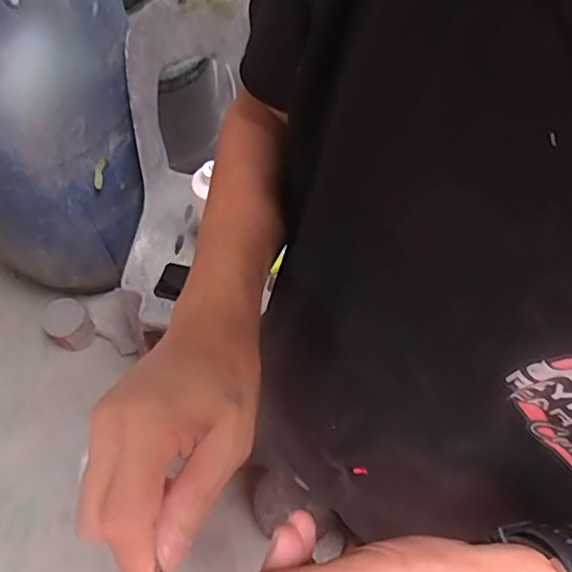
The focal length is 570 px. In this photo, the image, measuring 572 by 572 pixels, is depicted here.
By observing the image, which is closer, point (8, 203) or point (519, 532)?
point (519, 532)

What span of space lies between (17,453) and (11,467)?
1.26 inches

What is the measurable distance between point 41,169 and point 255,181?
2.534 feet

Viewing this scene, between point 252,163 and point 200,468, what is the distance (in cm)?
20.7

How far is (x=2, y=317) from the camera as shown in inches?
58.03

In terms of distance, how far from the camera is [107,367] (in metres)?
1.453

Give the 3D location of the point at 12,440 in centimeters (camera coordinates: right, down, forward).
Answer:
(-64.9, 36.6, 135.7)

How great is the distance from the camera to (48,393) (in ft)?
4.636

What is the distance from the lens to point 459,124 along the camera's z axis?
9.40 inches

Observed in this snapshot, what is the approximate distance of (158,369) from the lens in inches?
10.83

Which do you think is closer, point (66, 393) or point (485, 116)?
point (485, 116)

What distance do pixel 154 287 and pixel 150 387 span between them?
0.867 m

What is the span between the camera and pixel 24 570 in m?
1.232

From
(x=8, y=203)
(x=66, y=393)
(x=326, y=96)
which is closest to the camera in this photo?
(x=326, y=96)

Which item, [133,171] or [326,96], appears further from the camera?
[133,171]

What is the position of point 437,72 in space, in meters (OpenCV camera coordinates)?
(0.063, -0.089, 0.238)

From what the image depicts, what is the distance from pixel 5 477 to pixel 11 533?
12.5cm

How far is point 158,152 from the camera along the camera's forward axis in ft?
3.806

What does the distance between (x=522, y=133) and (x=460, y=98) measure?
0.030 meters

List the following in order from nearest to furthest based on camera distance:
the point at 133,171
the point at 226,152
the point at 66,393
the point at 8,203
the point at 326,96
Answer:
1. the point at 326,96
2. the point at 226,152
3. the point at 8,203
4. the point at 133,171
5. the point at 66,393

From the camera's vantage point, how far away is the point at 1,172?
986 mm

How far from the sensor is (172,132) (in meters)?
1.532

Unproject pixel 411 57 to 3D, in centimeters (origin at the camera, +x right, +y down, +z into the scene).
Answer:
(5.4, -9.8, 24.4)
